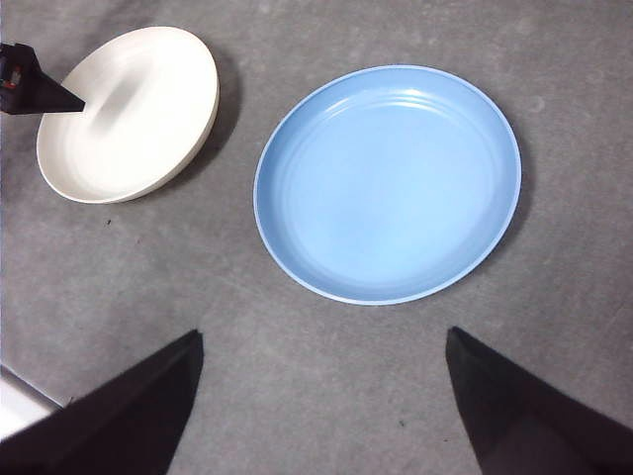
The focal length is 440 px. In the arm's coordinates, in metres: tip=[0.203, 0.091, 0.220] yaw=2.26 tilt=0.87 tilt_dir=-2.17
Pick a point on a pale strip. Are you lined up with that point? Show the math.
Pale strip: at (15, 401)
Where the gripper would land if lowered vertically: (417, 407)
Offset right in the picture ≈ -0.334 m
Offset up in the picture ≈ 0.008 m
Picture right, in the arm's axes = (cos(yaw), sin(yaw)) = (cos(2.26), sin(2.26)) = (-0.636, 0.772)
Picture up, in the arm's axes = (-sin(yaw), cos(yaw)) = (-0.772, -0.636)
Move = offset right × picture right + offset up × picture up = -0.334 × (-0.636, 0.772) + 0.008 × (-0.772, -0.636) = (0.206, -0.263) m
Goal = tip + move = (0.203, 0.091) + (0.206, -0.263) = (0.409, -0.172) m
Distance to move = √(0.206² + (-0.263)²) = 0.334 m
Lined up (within 0.02 m)? 0.334 ≥ 0.02, so no
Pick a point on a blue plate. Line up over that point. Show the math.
Blue plate: at (388, 182)
Where the gripper would land if lowered vertically: (417, 407)
Offset right in the picture ≈ -0.008 m
Offset up in the picture ≈ 0.167 m
Picture right, in the arm's axes = (cos(yaw), sin(yaw)) = (cos(2.26), sin(2.26)) = (-0.636, 0.772)
Picture up, in the arm's axes = (-sin(yaw), cos(yaw)) = (-0.772, -0.636)
Move = offset right × picture right + offset up × picture up = -0.008 × (-0.636, 0.772) + 0.167 × (-0.772, -0.636) = (-0.124, -0.112) m
Goal = tip + move = (0.203, 0.091) + (-0.124, -0.112) = (0.079, -0.021) m
Distance to move = √((-0.124)² + (-0.112)²) = 0.167 m
Already lined up (within 0.02 m)? 0.167 ≥ 0.02, so no
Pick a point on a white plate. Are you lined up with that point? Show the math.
White plate: at (129, 108)
Where the gripper would land if lowered vertically: (417, 407)
Offset right in the picture ≈ -0.266 m
Offset up in the picture ≈ 0.289 m
Picture right, in the arm's axes = (cos(yaw), sin(yaw)) = (cos(2.26), sin(2.26)) = (-0.636, 0.772)
Picture up, in the arm's axes = (-sin(yaw), cos(yaw)) = (-0.772, -0.636)
Move = offset right × picture right + offset up × picture up = -0.266 × (-0.636, 0.772) + 0.289 × (-0.772, -0.636) = (-0.054, -0.389) m
Goal = tip + move = (0.203, 0.091) + (-0.054, -0.389) = (0.149, -0.298) m
Distance to move = √((-0.054)² + (-0.389)²) = 0.393 m
Lined up (within 0.02 m)? 0.393 ≥ 0.02, so no
